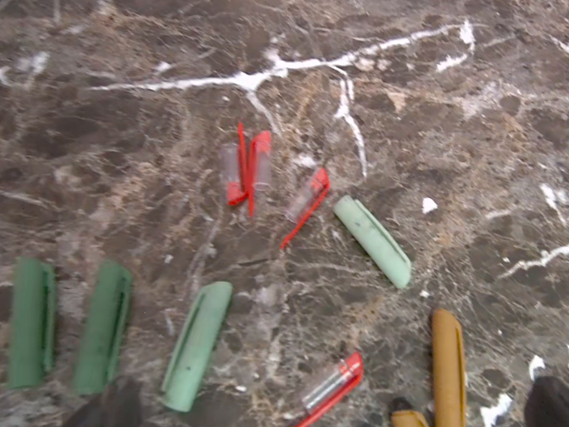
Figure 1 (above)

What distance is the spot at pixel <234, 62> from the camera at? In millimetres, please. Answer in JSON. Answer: {"estimate_mm": 282}
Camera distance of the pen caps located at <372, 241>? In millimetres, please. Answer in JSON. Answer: {"estimate_mm": 233}
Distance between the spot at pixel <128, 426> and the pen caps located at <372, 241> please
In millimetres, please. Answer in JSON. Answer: {"estimate_mm": 161}
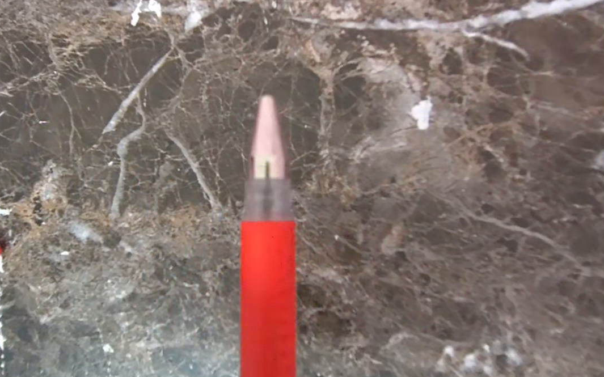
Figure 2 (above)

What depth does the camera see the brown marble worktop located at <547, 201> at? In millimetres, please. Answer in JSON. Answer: {"estimate_mm": 157}
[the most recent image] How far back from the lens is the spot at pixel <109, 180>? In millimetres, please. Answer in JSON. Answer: {"estimate_mm": 156}
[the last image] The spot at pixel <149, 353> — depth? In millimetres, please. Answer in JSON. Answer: {"estimate_mm": 155}
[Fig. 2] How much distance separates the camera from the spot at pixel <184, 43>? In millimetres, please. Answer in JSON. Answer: {"estimate_mm": 158}
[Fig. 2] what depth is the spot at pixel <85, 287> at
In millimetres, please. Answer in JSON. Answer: {"estimate_mm": 155}
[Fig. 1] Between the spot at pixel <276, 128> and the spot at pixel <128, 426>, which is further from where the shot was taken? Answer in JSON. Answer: {"estimate": "spot at pixel <276, 128>"}
